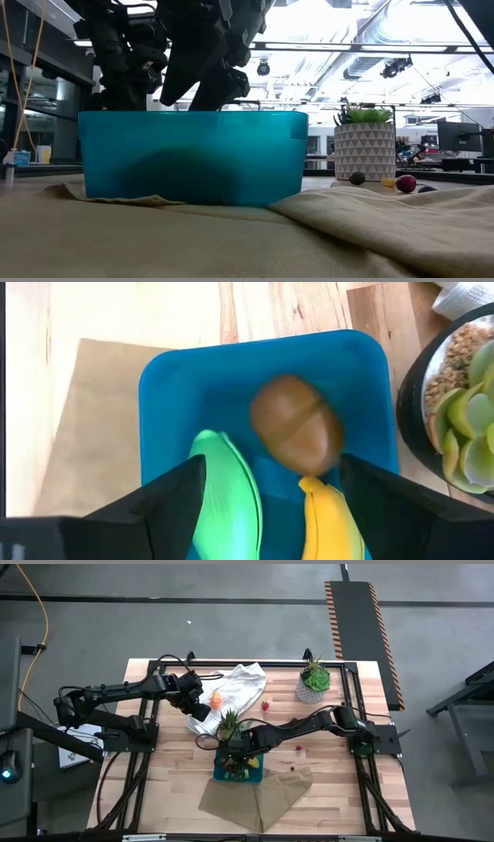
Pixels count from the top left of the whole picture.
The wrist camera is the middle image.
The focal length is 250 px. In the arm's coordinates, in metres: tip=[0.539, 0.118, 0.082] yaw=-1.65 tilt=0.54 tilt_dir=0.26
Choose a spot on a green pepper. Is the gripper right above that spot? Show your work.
Green pepper: at (228, 495)
Where the gripper would land: (284, 463)
Offset right in the image ~ -0.032 m
Offset up in the image ~ -0.019 m
Image right, in the arm's axes = (cos(yaw), sin(yaw)) = (cos(-1.65), sin(-1.65)) = (-0.079, -0.997)
Image up, in the arm's axes = (-sin(yaw), cos(yaw)) = (0.997, -0.079)
Move = offset right * image right + offset up * image up = -0.032 * (-0.079, -0.997) + (-0.019) * (0.997, -0.079) = (-0.016, 0.033) m
New position = tip + move = (0.539, 0.118) + (-0.016, 0.033) = (0.523, 0.151) m
Distance to move = sqrt((-0.016)**2 + 0.033**2) = 0.037 m
Lined up (within 0.02 m)? 0.037 >= 0.02, so no
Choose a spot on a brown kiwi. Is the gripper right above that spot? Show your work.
Brown kiwi: at (297, 430)
Where the gripper would land: (284, 463)
Offset right in the image ~ 0.009 m
Offset up in the image ~ 0.019 m
Image right, in the arm's axes = (cos(yaw), sin(yaw)) = (cos(-1.65), sin(-1.65)) = (-0.079, -0.997)
Image up, in the arm's axes = (-sin(yaw), cos(yaw)) = (0.997, -0.079)
Move = offset right * image right + offset up * image up = 0.009 * (-0.079, -0.997) + 0.019 * (0.997, -0.079) = (0.018, -0.010) m
New position = tip + move = (0.539, 0.118) + (0.018, -0.010) = (0.557, 0.108) m
Distance to move = sqrt(0.018**2 + (-0.010)**2) = 0.021 m
Lined up (within 0.02 m)? 0.021 >= 0.02, so no
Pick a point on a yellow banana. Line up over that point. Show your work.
Yellow banana: at (332, 521)
Where the gripper would land: (284, 463)
Offset right in the image ~ 0.028 m
Offset up in the image ~ -0.035 m
Image right, in the arm's axes = (cos(yaw), sin(yaw)) = (cos(-1.65), sin(-1.65)) = (-0.079, -0.997)
Image up, in the arm's axes = (-sin(yaw), cos(yaw)) = (0.997, -0.079)
Move = offset right * image right + offset up * image up = 0.028 * (-0.079, -0.997) + (-0.035) * (0.997, -0.079) = (-0.037, -0.025) m
New position = tip + move = (0.539, 0.118) + (-0.037, -0.025) = (0.502, 0.093) m
Distance to move = sqrt((-0.037)**2 + (-0.025)**2) = 0.045 m
Lined up before the move (within 0.02 m)? 0.045 >= 0.02, so no
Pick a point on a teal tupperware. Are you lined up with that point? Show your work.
Teal tupperware: at (263, 382)
Where the gripper would land: (284, 463)
Offset right in the image ~ -0.013 m
Offset up in the image ~ 0.053 m
Image right, in the arm's axes = (cos(yaw), sin(yaw)) = (cos(-1.65), sin(-1.65)) = (-0.079, -0.997)
Image up, in the arm's axes = (-sin(yaw), cos(yaw)) = (0.997, -0.079)
Move = offset right * image right + offset up * image up = -0.013 * (-0.079, -0.997) + 0.053 * (0.997, -0.079) = (0.054, 0.009) m
New position = tip + move = (0.539, 0.118) + (0.054, 0.009) = (0.593, 0.127) m
Distance to move = sqrt(0.054**2 + 0.009**2) = 0.055 m
Lined up (within 0.02 m)? 0.055 >= 0.02, so no
